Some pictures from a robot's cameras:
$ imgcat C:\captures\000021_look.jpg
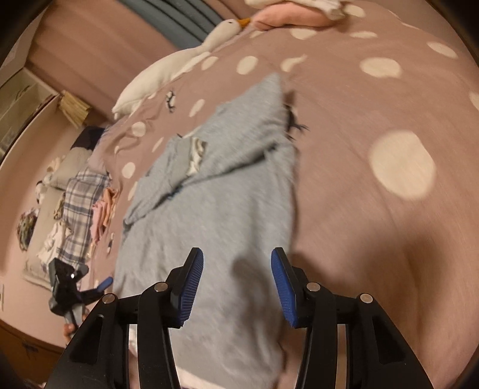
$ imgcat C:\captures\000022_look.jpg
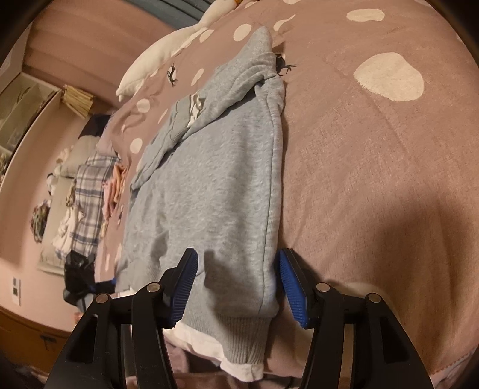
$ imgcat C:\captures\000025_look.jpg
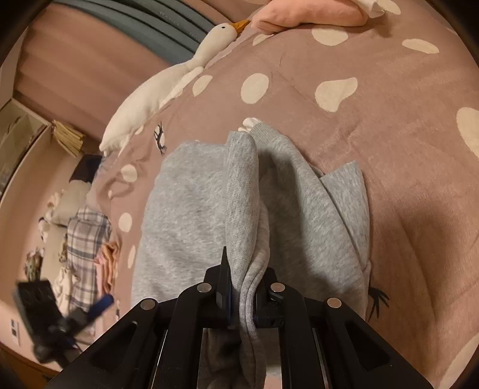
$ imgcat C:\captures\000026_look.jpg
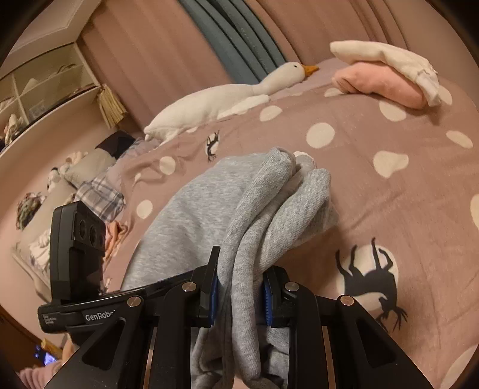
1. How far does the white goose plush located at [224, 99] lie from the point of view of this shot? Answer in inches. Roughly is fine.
roughly 25 inches
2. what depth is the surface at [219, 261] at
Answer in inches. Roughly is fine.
roughly 4 inches
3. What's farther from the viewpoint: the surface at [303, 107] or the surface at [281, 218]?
the surface at [303, 107]
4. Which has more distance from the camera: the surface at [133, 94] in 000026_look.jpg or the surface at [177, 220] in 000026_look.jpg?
the surface at [133, 94] in 000026_look.jpg
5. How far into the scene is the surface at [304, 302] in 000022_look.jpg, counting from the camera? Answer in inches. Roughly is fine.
roughly 3 inches
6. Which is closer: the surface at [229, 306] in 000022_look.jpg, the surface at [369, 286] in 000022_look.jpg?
the surface at [369, 286] in 000022_look.jpg
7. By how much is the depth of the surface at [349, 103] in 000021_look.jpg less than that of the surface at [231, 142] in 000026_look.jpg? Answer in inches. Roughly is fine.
13 inches
